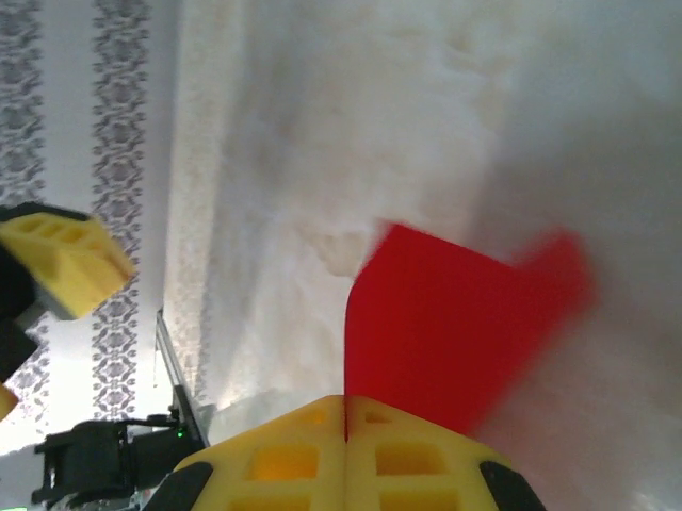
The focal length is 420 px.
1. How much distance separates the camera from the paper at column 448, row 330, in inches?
Maybe 5.8 inches.
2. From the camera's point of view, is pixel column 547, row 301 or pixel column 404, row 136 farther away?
Pixel column 404, row 136 is the farther one.
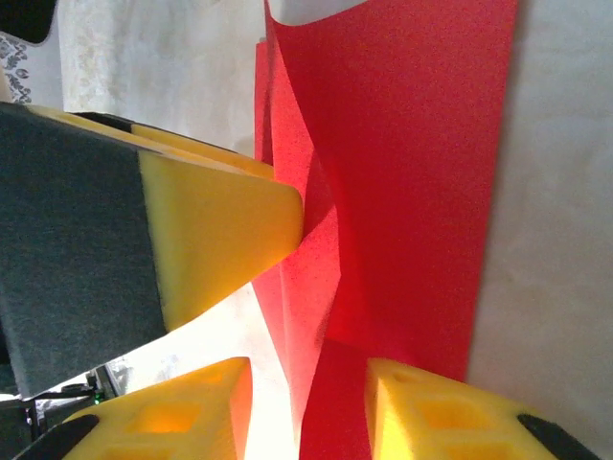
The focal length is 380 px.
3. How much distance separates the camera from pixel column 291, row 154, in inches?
Maybe 4.8 inches.
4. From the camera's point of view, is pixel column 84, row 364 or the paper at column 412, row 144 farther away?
The paper at column 412, row 144 is the farther one.
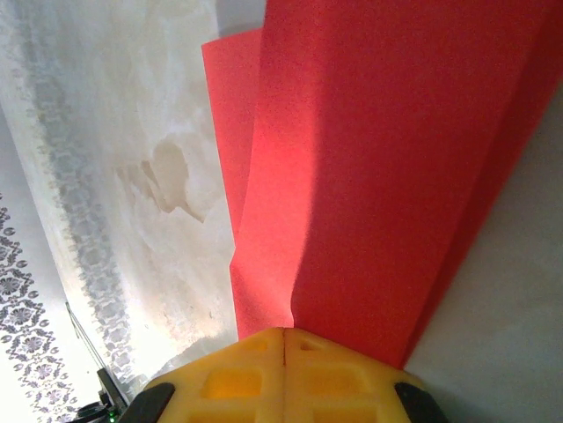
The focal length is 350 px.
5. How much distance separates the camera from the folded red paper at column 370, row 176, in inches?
Maybe 2.3 inches.
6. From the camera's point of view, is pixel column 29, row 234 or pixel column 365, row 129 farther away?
Pixel column 29, row 234 is the farther one.
